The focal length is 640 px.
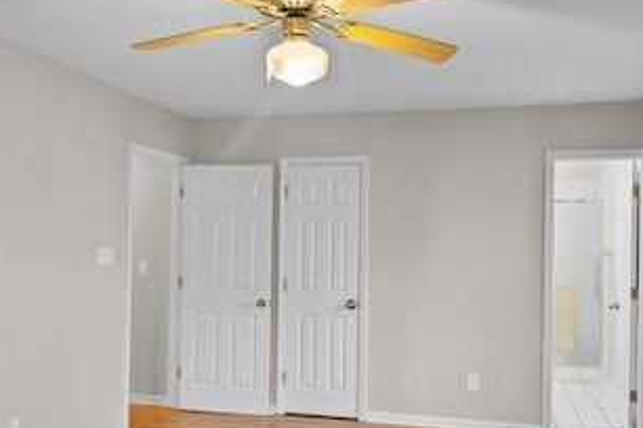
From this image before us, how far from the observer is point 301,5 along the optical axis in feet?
7.31

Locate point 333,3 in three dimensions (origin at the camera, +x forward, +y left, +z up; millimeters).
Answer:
(2142, -44, 675)

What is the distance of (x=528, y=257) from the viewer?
4.52 meters

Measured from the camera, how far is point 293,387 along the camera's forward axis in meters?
4.95

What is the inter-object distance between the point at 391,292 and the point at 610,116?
78.4 inches

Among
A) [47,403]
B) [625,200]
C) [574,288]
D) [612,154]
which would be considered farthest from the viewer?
[574,288]

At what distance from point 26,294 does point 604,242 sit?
228 inches

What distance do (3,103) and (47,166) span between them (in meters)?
0.42

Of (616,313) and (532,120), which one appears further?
(616,313)

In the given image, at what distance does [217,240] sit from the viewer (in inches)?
202

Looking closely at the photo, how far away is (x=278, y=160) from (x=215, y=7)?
91.4 inches

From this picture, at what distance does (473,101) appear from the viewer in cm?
451

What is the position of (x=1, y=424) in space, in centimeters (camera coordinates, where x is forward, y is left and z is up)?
(328, 162, -108)

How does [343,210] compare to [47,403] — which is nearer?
[47,403]

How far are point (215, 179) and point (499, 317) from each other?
2.43 meters

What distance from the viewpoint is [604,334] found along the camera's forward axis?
267 inches

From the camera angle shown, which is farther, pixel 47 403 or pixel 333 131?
pixel 333 131

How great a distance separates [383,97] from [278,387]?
7.70ft

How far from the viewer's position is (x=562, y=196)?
7.32m

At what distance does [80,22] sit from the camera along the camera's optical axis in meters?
3.12

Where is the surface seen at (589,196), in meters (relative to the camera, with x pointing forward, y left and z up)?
(7.16, -3.05, 0.19)

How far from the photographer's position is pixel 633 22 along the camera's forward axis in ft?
9.53

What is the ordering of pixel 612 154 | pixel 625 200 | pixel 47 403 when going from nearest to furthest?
pixel 47 403, pixel 612 154, pixel 625 200
